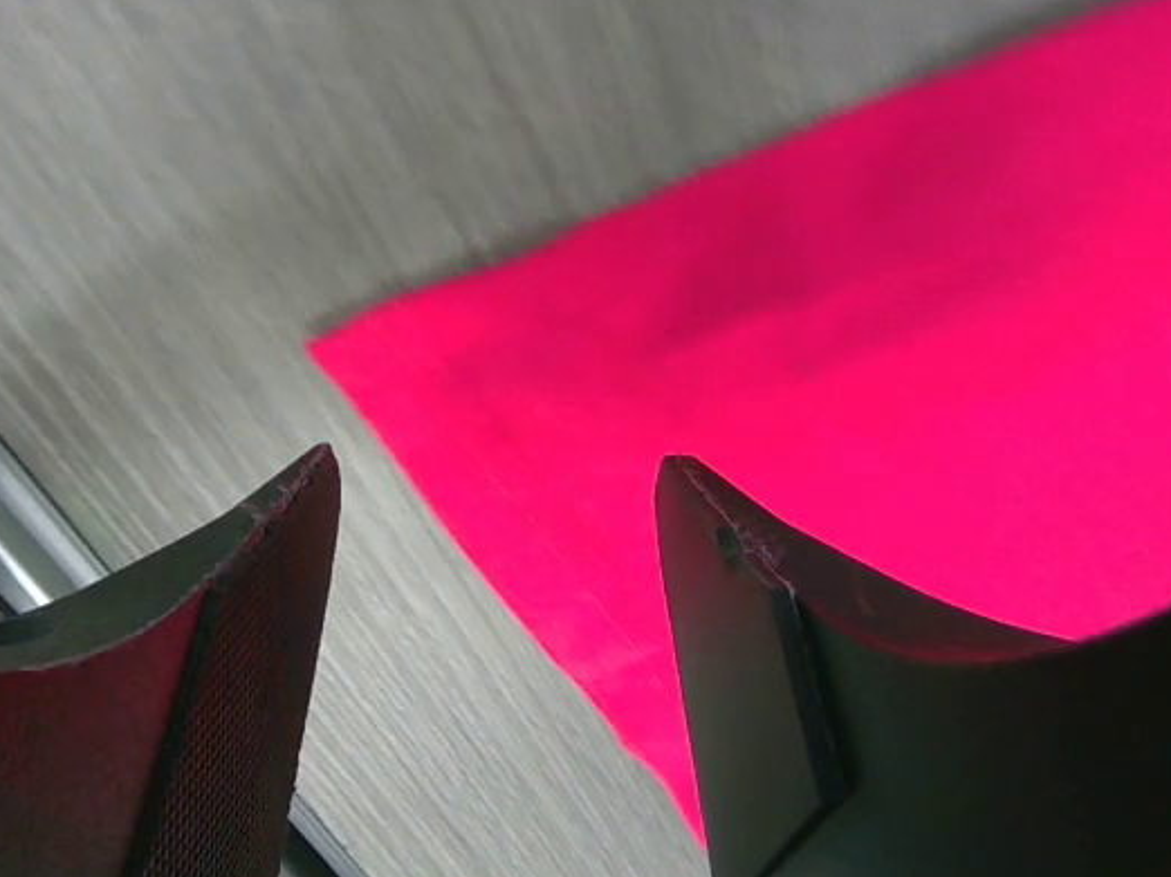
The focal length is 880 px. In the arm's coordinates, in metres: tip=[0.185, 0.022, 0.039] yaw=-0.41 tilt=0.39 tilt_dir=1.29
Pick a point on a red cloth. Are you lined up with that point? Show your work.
Red cloth: at (936, 321)
Going straight down, the gripper lands at: (512, 385)
Gap right in the picture ≈ 0.079 m
Gap up in the picture ≈ 0.018 m
Picture right, in the arm's axes = (cos(yaw), sin(yaw)) = (cos(-0.41), sin(-0.41)) = (0.917, -0.399)
Picture up, in the arm's axes = (-sin(yaw), cos(yaw)) = (0.399, 0.917)
Move = gap right * picture right + gap up * picture up = 0.079 * (0.917, -0.399) + 0.018 * (0.399, 0.917) = (0.080, -0.015) m
Target = tip + move = (0.185, 0.022) + (0.080, -0.015) = (0.265, 0.007) m
Length of the move = sqrt(0.080^2 + (-0.015)^2) = 0.081 m
Lined up (within 0.02 m)? 0.081 >= 0.02, so no
